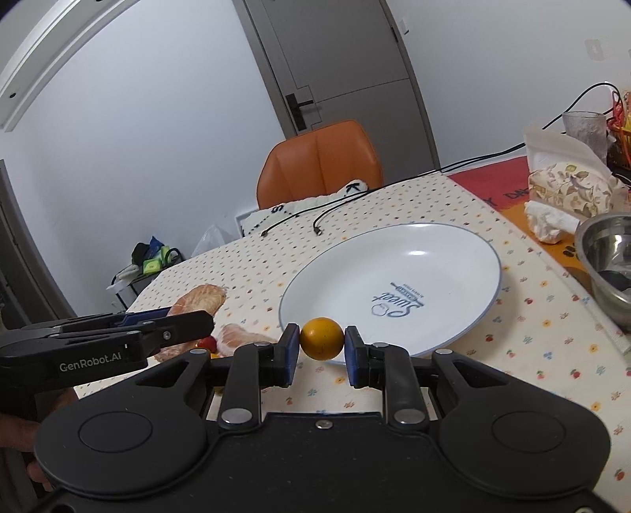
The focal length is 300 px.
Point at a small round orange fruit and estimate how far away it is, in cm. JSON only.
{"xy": [321, 338], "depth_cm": 13.4}
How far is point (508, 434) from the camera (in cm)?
4.4
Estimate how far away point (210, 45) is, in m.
1.369
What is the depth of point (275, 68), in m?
1.469
